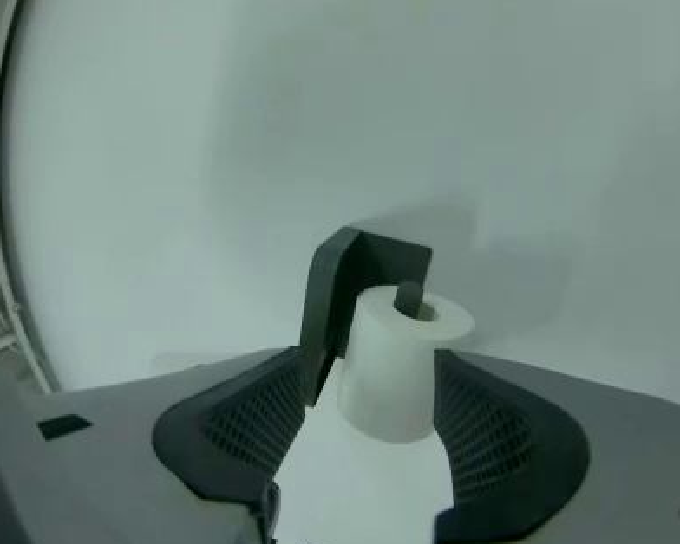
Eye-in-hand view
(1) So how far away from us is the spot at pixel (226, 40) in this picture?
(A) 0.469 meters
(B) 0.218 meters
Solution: (B) 0.218 meters
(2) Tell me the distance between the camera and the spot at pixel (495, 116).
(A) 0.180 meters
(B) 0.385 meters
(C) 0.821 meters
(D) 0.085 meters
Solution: (A) 0.180 meters
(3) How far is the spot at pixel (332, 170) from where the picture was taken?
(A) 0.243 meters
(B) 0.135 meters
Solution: (A) 0.243 meters
